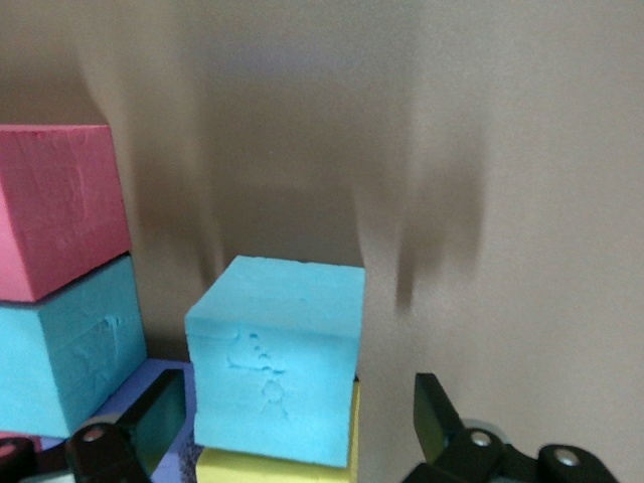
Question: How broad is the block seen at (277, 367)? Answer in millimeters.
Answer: 58 millimetres.

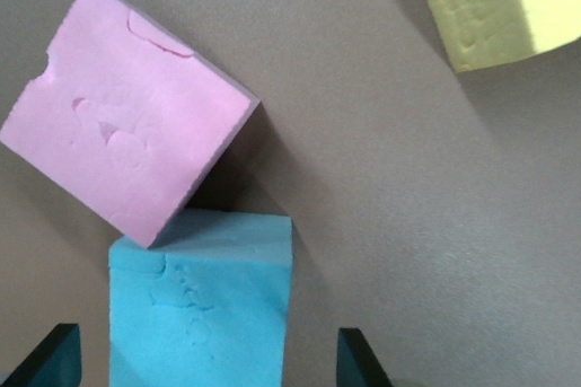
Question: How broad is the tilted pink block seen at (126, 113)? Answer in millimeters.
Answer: 61 millimetres.

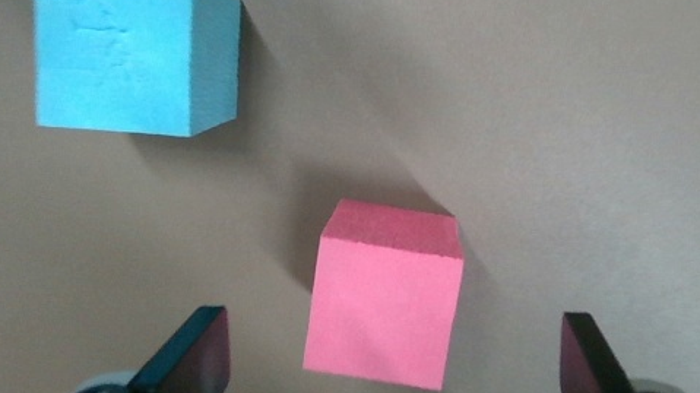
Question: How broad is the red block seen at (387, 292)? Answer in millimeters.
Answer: 59 millimetres.

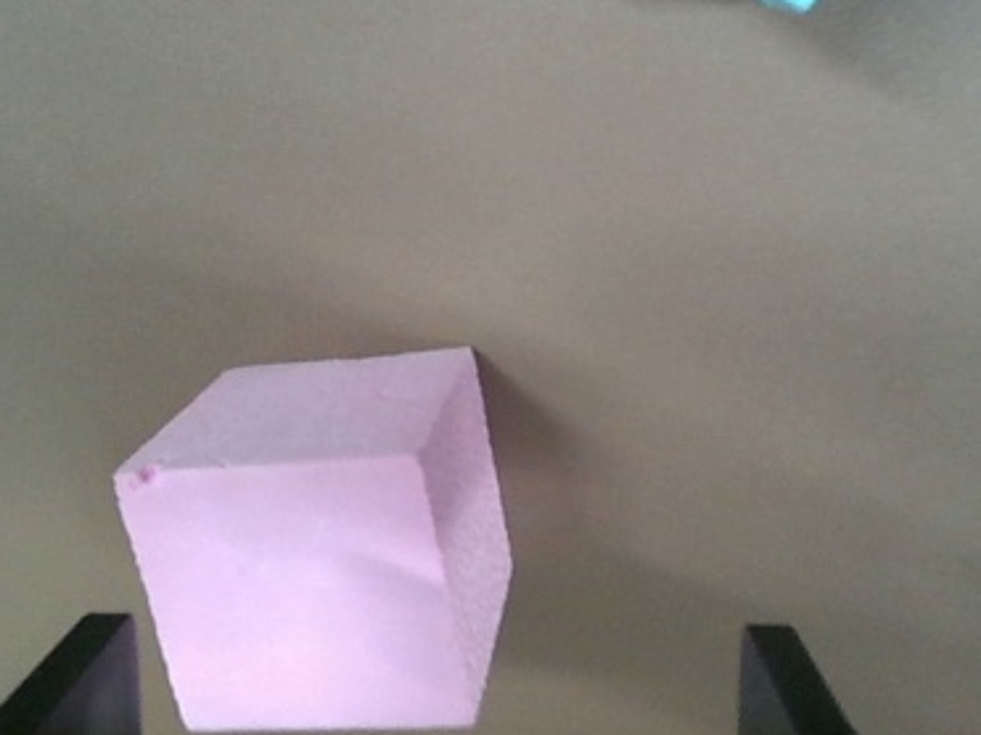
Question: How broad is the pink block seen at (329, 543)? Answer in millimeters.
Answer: 81 millimetres.

